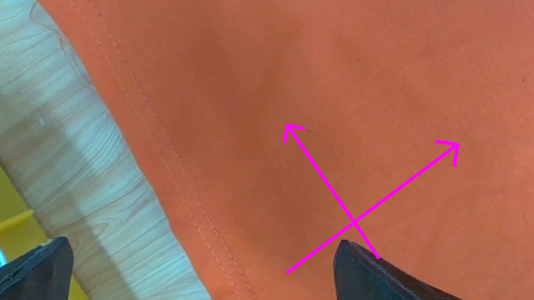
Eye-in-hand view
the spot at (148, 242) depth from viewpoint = 8.7 in
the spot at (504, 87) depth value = 7.2 in
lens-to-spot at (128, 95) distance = 8.3 in
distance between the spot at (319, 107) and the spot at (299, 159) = 0.9 in
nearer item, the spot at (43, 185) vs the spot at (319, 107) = the spot at (319, 107)
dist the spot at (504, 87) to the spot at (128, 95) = 5.6 in
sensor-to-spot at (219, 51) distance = 7.9 in
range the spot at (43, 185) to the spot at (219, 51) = 4.2 in
